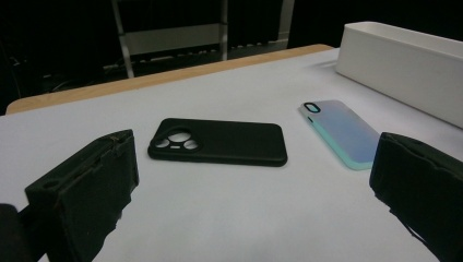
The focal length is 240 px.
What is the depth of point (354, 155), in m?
0.29
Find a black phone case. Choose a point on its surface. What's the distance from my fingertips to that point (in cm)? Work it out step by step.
Where the fingertips would meet: pixel (251, 147), depth ≈ 11.4 cm
Black phone case: pixel (218, 143), depth ≈ 28.8 cm
Ahead = object depth − fingertip depth = 28.8 − 11.4 = 17.4 cm
Right of the fingertips ≈ -2.5 cm
Down from the fingertips ≈ 0.7 cm
Distance = √(ahead² + right² + down²) = √(17.4² + (-2.5)² + 0.7²) = 17.6 cm
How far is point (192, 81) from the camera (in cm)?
45.2
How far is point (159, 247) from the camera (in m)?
0.19
